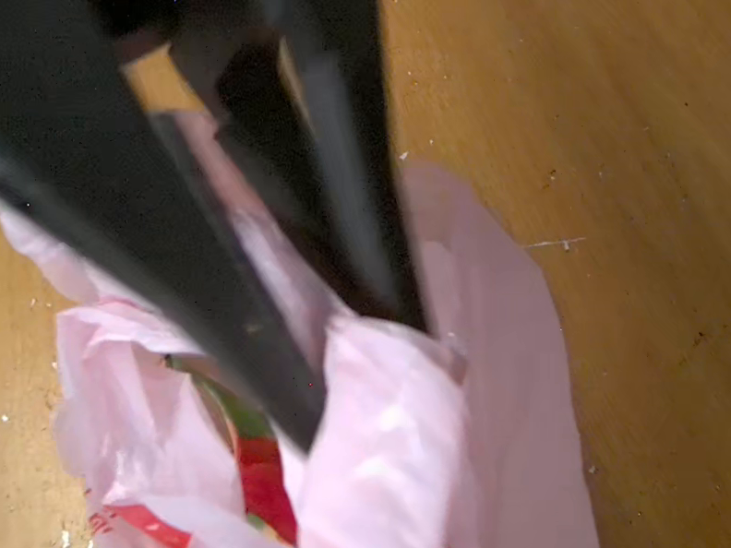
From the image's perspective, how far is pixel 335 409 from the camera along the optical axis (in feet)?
0.28

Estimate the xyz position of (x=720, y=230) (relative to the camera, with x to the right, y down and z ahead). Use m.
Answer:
(0.215, -0.028, 0.387)

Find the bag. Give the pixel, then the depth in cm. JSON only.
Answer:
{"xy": [380, 505], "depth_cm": 8.0}

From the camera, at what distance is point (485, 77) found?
0.43 metres

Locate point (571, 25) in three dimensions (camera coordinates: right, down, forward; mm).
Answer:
(152, -172, 439)

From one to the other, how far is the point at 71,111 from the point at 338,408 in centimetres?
4.8

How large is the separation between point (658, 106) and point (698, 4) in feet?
0.32

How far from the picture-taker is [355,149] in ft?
0.29

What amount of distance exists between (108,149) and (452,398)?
52mm

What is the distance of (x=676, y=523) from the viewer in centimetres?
33.9

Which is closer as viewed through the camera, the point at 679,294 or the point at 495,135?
the point at 679,294

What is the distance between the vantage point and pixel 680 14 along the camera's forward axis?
1.444ft

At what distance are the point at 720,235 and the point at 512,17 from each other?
0.642 ft

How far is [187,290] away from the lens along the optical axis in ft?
0.26

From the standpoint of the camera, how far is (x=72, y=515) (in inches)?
13.61

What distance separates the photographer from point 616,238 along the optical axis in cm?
38.7

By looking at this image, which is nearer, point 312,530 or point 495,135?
point 312,530
